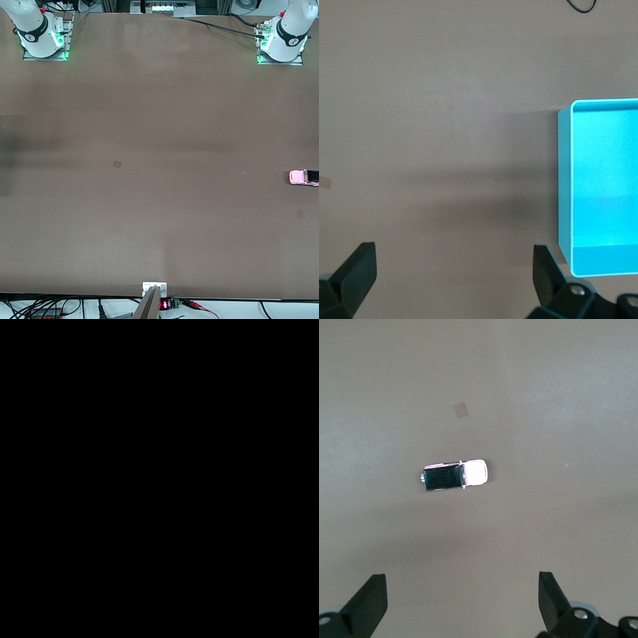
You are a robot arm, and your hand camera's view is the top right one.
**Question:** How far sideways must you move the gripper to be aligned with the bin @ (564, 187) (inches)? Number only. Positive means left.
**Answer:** -7.3

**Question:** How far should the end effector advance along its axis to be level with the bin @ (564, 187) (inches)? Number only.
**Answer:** 13.5

